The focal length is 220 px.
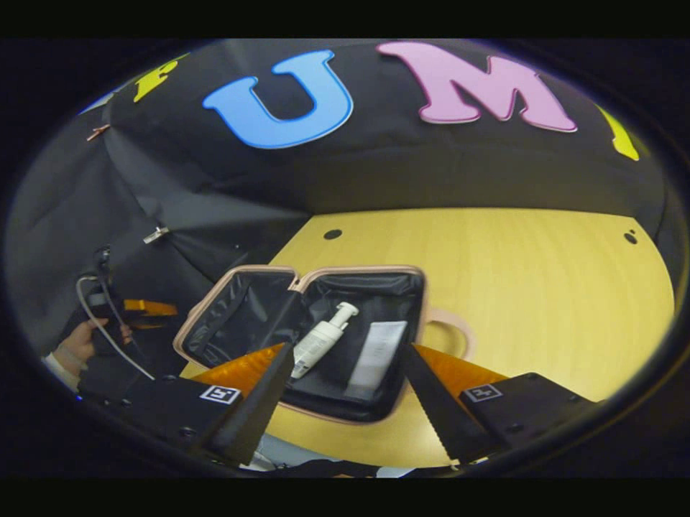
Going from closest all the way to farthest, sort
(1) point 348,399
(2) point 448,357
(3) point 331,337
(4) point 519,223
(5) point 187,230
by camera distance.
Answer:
(2) point 448,357
(1) point 348,399
(3) point 331,337
(4) point 519,223
(5) point 187,230

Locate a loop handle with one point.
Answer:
[454, 332]

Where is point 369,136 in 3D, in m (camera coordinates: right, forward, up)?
(0.058, 0.416, 0.322)

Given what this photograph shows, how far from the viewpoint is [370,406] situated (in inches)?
8.68

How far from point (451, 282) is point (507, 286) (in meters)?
0.115

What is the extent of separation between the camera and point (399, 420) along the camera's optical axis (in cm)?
19.8

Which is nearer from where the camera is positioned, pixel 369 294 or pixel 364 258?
pixel 369 294

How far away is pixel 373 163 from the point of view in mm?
484

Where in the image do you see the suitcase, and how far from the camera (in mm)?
(310, 277), 394 mm

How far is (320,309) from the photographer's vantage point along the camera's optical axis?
1.254 feet

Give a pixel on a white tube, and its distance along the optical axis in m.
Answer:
[376,360], 0.283 m

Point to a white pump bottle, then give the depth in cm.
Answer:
[322, 339], 31.5 cm

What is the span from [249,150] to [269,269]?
13.89 inches

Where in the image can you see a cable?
(104, 332)

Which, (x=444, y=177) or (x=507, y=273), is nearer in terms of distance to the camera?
(x=507, y=273)

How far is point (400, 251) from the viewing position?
47.6cm

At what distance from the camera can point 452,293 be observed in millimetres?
350

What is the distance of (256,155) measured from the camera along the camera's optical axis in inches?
18.01

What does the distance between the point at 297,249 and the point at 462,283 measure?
0.438m

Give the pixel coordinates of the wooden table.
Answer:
[526, 288]

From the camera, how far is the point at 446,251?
42.2cm

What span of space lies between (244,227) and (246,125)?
1.139ft

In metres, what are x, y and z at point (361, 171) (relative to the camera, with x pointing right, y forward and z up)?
(0.044, 0.512, 0.254)
